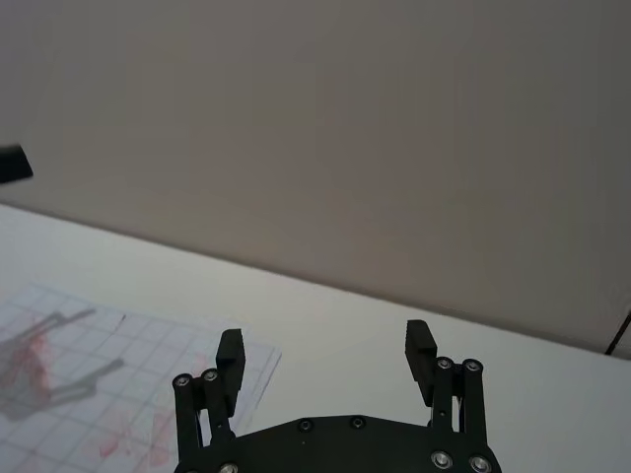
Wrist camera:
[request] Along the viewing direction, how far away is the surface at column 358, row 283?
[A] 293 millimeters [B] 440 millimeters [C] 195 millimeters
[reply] [B]
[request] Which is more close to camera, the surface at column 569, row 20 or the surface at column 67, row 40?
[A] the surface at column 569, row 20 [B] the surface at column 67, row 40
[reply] [A]
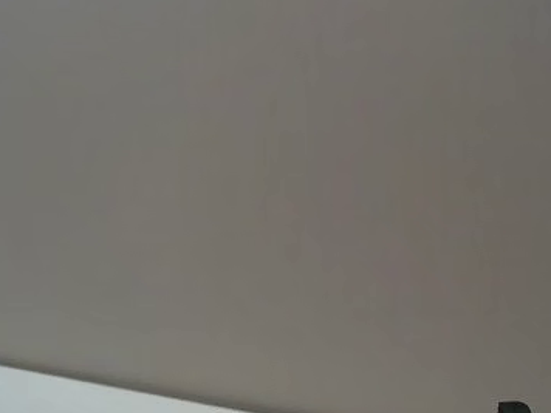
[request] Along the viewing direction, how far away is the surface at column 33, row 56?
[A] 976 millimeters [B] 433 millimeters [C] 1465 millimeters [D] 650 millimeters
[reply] [B]
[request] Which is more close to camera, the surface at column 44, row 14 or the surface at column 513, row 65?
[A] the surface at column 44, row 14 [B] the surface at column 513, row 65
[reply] [B]
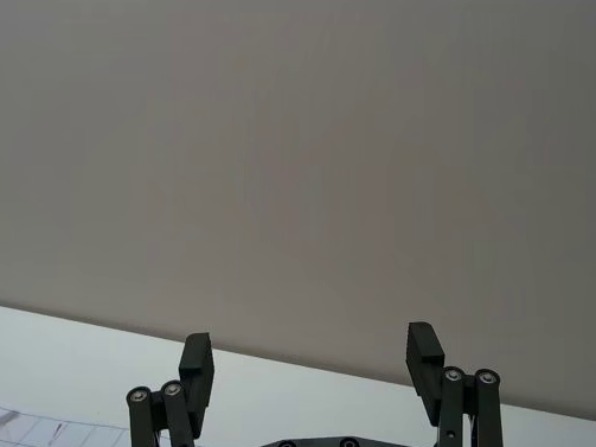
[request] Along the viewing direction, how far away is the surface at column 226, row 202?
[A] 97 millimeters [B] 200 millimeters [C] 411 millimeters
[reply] [C]
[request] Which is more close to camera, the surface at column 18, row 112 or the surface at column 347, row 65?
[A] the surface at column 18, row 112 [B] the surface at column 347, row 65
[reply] [B]
